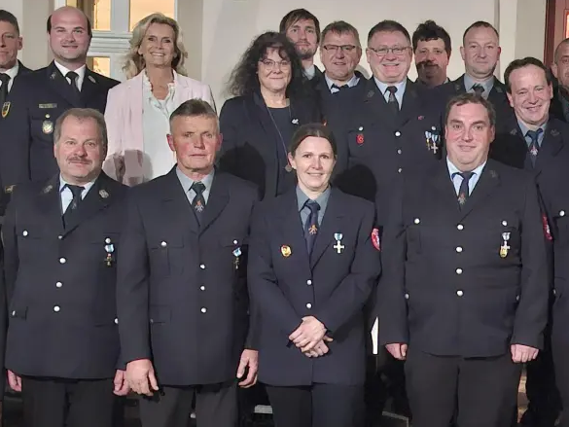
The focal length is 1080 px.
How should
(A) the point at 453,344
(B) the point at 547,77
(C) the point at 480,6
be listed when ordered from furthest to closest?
(C) the point at 480,6
(B) the point at 547,77
(A) the point at 453,344

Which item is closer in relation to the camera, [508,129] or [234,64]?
[508,129]

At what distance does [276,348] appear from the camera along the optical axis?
13.4 ft

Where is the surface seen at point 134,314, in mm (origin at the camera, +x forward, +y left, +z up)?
(4088, 529, -366)

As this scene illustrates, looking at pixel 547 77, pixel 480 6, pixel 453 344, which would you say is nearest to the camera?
pixel 453 344

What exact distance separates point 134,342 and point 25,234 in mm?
558

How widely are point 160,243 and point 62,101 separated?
4.98ft

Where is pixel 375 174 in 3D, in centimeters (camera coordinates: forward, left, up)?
(501, -42, 18)

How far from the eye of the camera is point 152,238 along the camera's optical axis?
162 inches

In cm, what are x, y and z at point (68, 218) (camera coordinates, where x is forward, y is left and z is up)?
(415, 77, -2)

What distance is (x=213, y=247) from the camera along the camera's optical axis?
13.5 feet

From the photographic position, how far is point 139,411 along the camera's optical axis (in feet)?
14.6

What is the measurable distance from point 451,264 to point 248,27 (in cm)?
377

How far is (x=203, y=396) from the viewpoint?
4186 mm

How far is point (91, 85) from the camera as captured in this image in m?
5.50

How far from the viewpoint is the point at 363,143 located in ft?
16.6

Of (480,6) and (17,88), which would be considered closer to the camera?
(17,88)

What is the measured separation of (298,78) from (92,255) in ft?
4.54

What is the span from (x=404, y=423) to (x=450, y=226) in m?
1.28

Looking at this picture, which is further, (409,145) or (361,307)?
(409,145)

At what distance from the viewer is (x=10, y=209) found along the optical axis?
4227 millimetres

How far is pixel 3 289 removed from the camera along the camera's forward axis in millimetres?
4236

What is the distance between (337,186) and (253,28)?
2.58 m
